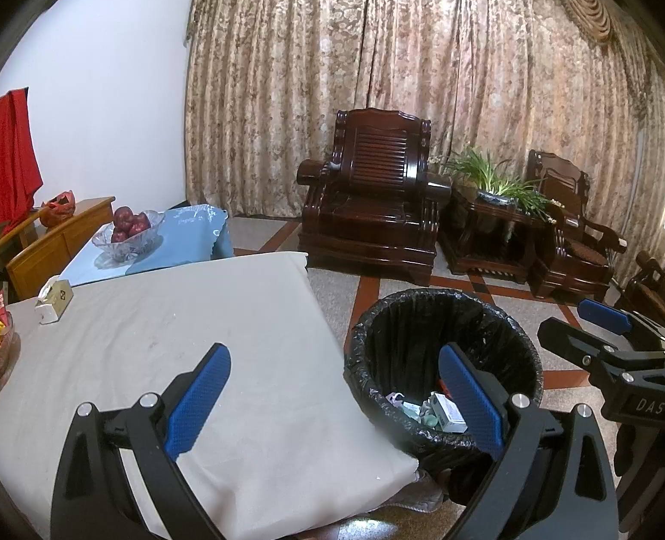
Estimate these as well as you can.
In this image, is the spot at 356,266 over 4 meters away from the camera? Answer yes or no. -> No
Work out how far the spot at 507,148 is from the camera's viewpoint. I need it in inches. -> 63.3 inches, roughly.
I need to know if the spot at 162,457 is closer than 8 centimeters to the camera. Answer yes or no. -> Yes
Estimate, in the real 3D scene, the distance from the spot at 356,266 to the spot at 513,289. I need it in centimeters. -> About 109.0 centimeters, straight-line.
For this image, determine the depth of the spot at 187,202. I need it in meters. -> The camera is 2.389 meters from the spot at 187,202.
